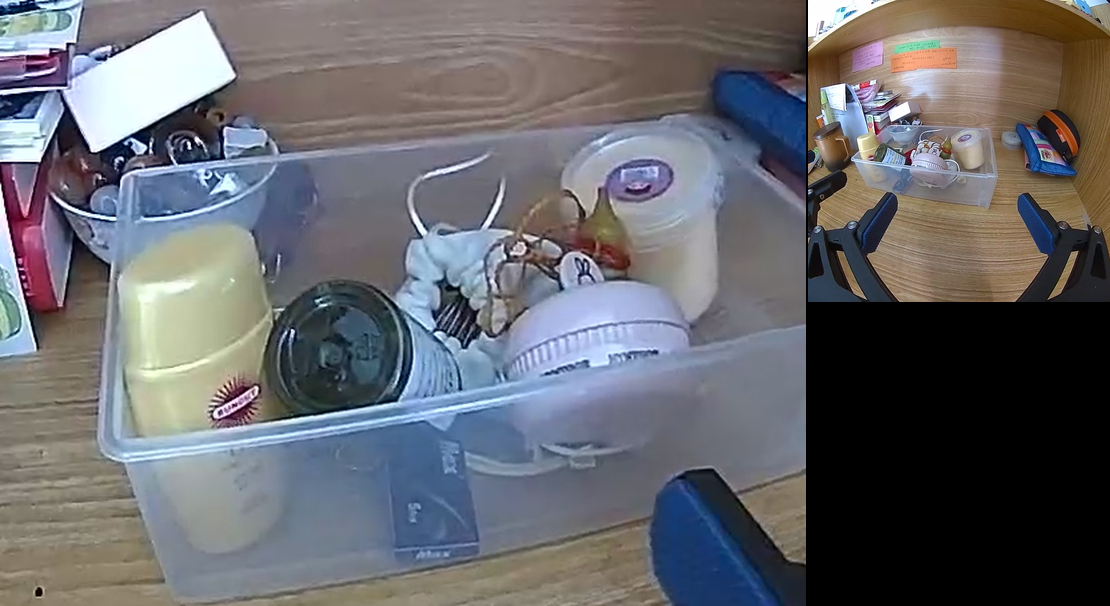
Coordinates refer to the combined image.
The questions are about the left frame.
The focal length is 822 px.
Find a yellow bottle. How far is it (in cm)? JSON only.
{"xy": [201, 343], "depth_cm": 20.6}
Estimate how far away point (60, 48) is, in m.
0.294
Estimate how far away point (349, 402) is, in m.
0.207
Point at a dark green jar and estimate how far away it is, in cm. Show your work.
Location: (349, 351)
Edge pixels: (266, 359), (429, 331)
Apparent size = sqrt((429 - 266)^2 + (359 - 331)^2) = 165 px
Actual size: about 4.4 cm
Distance = focal length * actual size / apparent size = 822 * 4.4 / 165 = 21.9 cm
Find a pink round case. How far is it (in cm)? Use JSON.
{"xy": [596, 331], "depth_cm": 22.6}
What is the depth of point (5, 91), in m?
0.305
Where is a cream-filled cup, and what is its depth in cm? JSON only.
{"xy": [648, 217], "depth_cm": 29.0}
